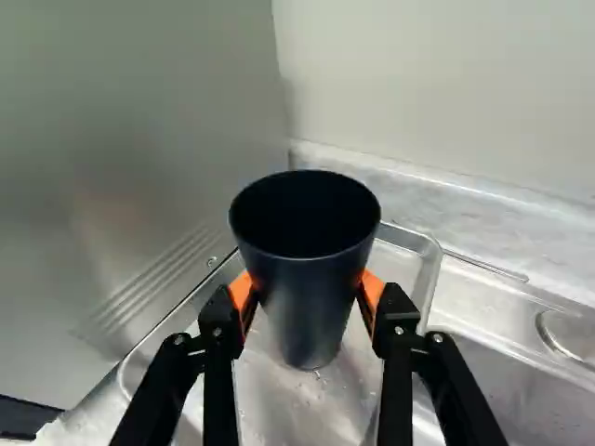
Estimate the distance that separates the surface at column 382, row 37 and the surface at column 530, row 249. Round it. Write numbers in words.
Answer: thirty centimetres
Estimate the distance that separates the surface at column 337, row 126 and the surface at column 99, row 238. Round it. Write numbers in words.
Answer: thirty-one centimetres
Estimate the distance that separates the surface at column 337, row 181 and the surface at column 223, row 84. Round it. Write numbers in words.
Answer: fifteen centimetres
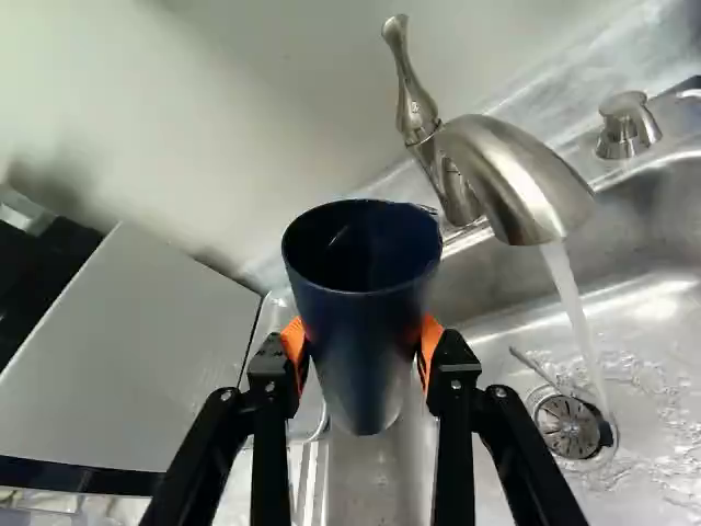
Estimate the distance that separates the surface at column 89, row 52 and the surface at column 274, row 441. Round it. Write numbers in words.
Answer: fifty-two centimetres
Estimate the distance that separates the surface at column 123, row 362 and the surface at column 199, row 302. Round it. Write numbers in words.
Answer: fifteen centimetres
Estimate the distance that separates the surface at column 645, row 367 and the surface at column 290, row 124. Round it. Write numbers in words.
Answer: sixty-one centimetres
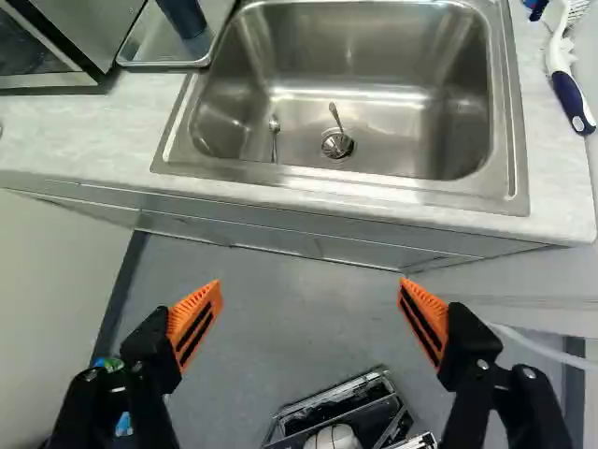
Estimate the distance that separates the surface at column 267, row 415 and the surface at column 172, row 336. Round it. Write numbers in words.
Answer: one hundred nineteen centimetres
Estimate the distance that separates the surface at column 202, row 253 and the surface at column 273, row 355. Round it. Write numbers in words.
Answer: sixty-five centimetres
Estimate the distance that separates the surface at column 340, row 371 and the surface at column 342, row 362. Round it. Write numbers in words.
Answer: four centimetres
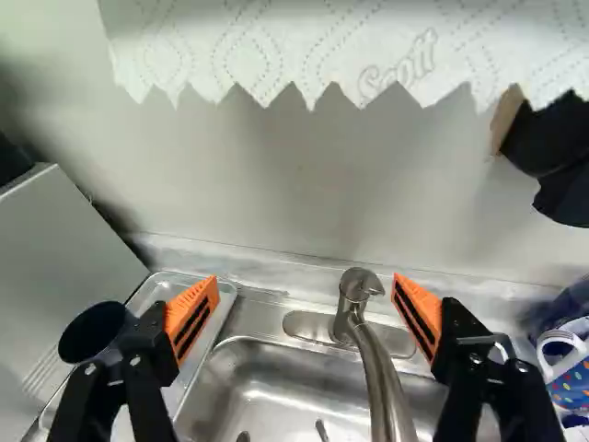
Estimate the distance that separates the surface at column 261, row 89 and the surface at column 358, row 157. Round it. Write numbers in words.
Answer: twenty-three centimetres
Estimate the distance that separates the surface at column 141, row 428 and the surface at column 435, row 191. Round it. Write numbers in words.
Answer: thirty-six centimetres
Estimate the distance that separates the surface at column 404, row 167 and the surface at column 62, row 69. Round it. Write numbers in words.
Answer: fifty centimetres
